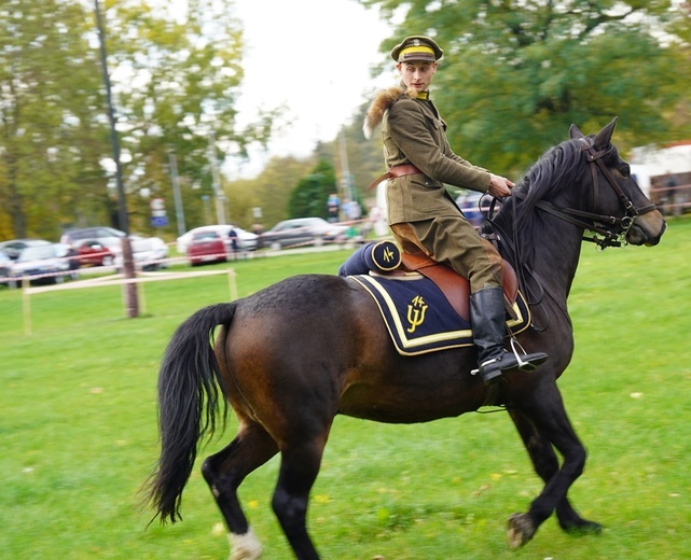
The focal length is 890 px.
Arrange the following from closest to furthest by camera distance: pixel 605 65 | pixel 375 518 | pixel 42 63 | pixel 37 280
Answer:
pixel 375 518 → pixel 605 65 → pixel 37 280 → pixel 42 63

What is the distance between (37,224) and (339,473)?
54.5 m

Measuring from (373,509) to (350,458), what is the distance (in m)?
1.44

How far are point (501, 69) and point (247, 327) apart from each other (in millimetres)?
27238

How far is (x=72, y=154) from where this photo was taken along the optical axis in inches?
1935

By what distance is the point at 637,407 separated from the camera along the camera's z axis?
29.4ft

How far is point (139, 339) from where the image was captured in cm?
1641

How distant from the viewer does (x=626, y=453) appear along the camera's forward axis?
763cm

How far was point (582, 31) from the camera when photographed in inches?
1238

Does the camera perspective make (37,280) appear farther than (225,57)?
No

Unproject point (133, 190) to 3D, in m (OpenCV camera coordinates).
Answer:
(-13.12, -5.56, 54.91)

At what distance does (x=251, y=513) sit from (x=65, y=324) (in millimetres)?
16284

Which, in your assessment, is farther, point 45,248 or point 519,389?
point 45,248

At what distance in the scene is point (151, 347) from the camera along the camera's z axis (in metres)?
15.3

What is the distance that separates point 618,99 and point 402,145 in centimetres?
2704

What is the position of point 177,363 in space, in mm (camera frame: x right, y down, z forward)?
(-1060, 527, 5605)

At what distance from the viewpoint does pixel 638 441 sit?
312 inches

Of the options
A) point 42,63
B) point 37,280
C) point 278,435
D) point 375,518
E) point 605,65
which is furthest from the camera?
point 42,63

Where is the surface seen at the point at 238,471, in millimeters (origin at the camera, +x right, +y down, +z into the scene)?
(-699, 1254, 5824)

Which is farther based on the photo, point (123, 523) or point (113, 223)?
point (113, 223)

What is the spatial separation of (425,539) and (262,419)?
1627mm

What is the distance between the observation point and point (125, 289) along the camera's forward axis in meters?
21.3

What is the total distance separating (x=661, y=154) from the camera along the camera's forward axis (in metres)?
36.8
